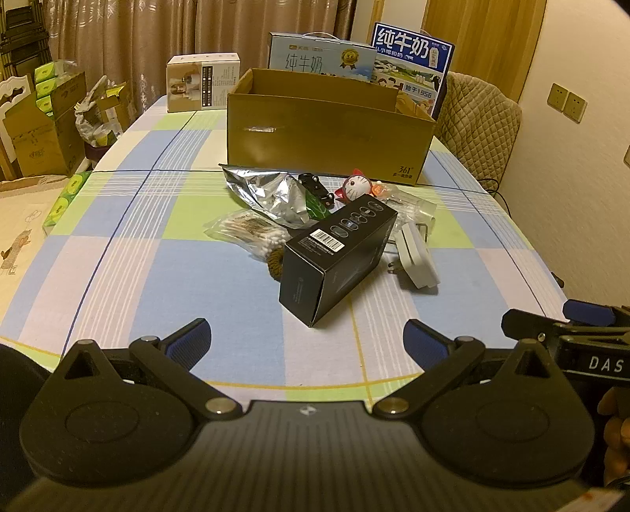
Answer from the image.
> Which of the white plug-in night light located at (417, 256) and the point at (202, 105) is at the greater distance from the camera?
The point at (202, 105)
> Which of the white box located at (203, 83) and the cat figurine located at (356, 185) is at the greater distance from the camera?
The white box
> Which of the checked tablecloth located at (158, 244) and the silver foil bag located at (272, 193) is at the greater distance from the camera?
The silver foil bag
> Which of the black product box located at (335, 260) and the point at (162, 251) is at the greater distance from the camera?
The point at (162, 251)
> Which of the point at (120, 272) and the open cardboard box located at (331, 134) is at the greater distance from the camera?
The open cardboard box located at (331, 134)
